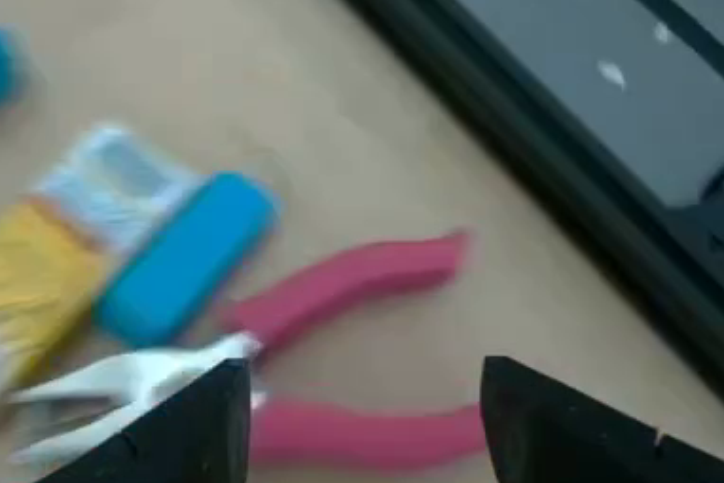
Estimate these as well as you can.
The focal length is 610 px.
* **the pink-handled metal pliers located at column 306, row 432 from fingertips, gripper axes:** Left: 1.1 cm, then down: 3.6 cm, then forward: 3.4 cm.
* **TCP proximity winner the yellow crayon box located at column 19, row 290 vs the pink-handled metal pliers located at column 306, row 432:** The pink-handled metal pliers.
